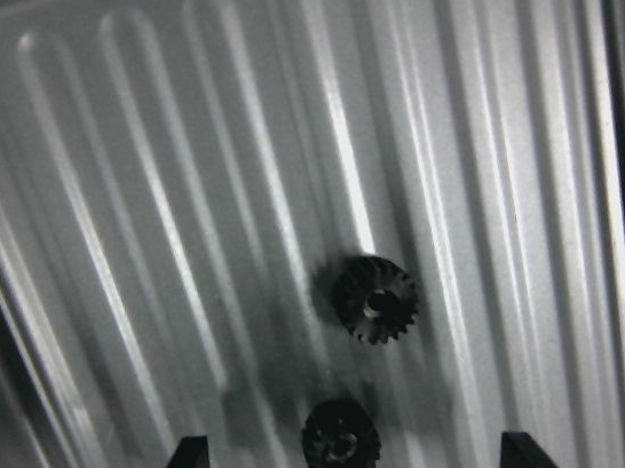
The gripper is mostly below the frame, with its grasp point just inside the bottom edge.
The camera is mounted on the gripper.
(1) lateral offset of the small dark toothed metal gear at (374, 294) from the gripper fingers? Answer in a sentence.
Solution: The left-right offset of the small dark toothed metal gear at (374, 294) with respect to the end effector is 0.5 cm right.
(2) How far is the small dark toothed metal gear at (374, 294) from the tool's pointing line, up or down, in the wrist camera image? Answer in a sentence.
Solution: In the eye-in-hand camera, the up/down gap between the gripper's aim and the small dark toothed metal gear at (374, 294) is 5.0 cm up.
